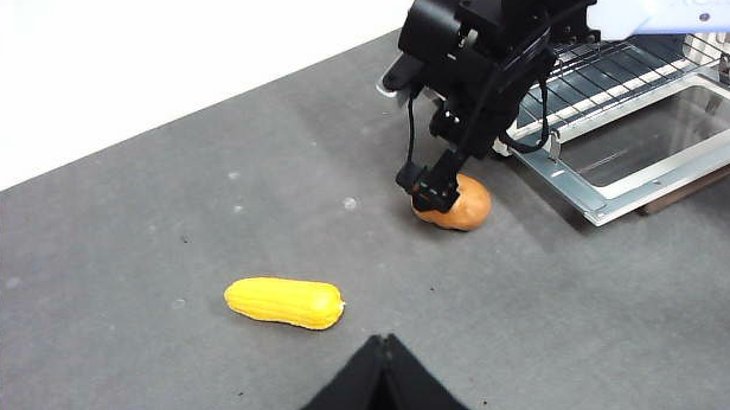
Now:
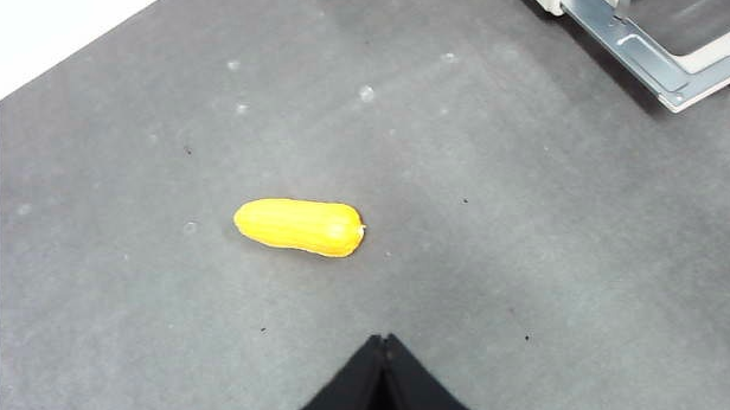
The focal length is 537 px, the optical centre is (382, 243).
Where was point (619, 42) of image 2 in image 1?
[552, 175]
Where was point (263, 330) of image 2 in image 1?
[241, 394]
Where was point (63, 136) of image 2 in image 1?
[63, 222]
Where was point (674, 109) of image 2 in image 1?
[597, 223]
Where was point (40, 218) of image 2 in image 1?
[28, 291]
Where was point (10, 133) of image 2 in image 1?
[9, 217]
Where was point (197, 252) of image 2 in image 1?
[183, 325]
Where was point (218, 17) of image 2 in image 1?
[224, 139]
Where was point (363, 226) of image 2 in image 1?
[343, 303]
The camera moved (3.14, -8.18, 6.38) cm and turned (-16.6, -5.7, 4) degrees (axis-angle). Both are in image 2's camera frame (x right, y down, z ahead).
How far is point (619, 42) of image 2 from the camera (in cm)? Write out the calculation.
Same point in image 1: (552, 175)
Lens distortion: small
Without the rotation = (552, 175) rotated by (16.6, 5.7, -4) degrees = (620, -16)
Parallax in y = -16 - 42 = -58 px
Pixels from centre = -16 - 243 = -259 px
Depth = (focal length * move down - pixels from centre * move ahead) / parallax = (537 * (-8.18) - (-259) * 6.38) / (-58) = (-4392.66 - (-1652.42)) / (-58) = -2740.24 / (-58) = 47.2 cm
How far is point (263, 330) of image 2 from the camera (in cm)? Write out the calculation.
Same point in image 1: (241, 394)
Lens distortion: small
Without the rotation = (241, 394) rotated by (16.6, 5.7, -4) degrees = (306, 240)
Parallax in y = 240 - 330 = -90 px
Pixels from centre = 240 - 243 = -3 px
Depth = (focal length * move down - pixels from centre * move ahead) / parallax = (537 * (-8.18) - (-3) * 6.38) / (-90) = (-4392.66 - (-19.14)) / (-90) = -4373.52 / (-90) = 48.6 cm
